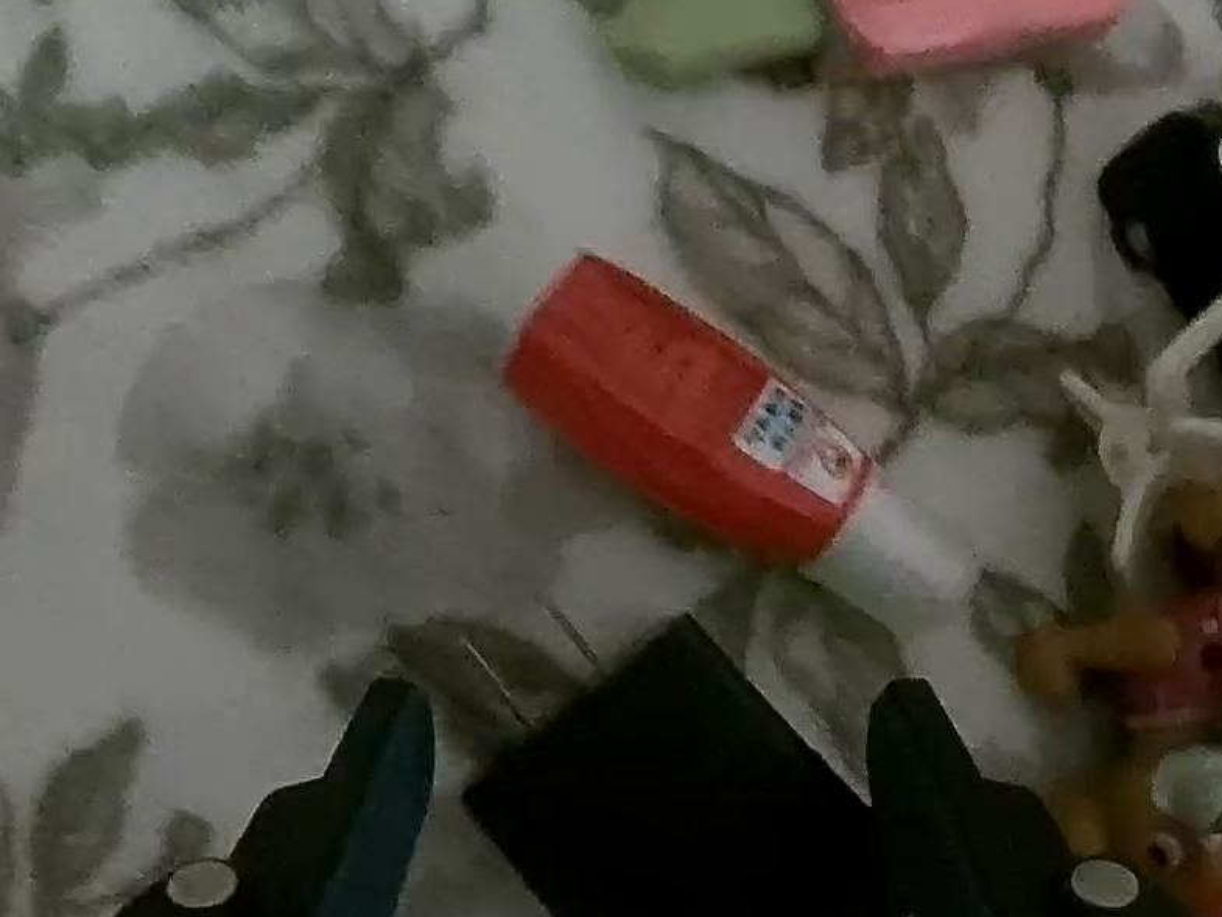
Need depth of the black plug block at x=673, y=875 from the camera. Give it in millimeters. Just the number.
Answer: 95
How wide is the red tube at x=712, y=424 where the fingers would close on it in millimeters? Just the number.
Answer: 23
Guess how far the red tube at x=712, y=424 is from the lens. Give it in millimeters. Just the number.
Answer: 127
